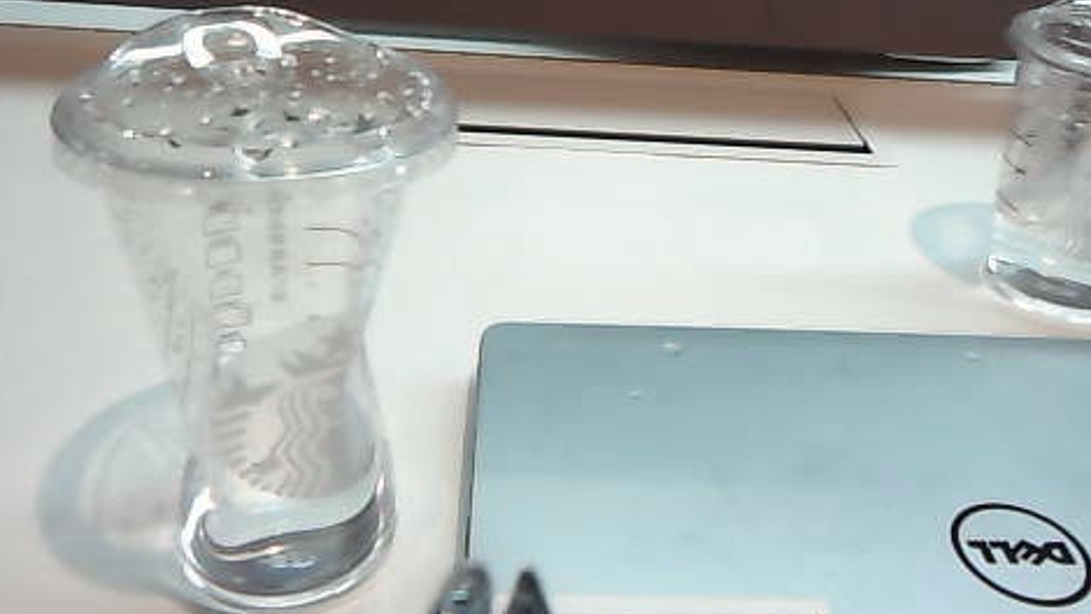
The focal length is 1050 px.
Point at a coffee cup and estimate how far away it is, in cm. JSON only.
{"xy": [266, 319], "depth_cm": 24.3}
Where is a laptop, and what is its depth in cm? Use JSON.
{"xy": [887, 531], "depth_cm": 31.9}
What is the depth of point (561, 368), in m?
0.380
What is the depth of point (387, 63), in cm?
28.4
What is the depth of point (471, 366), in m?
0.411
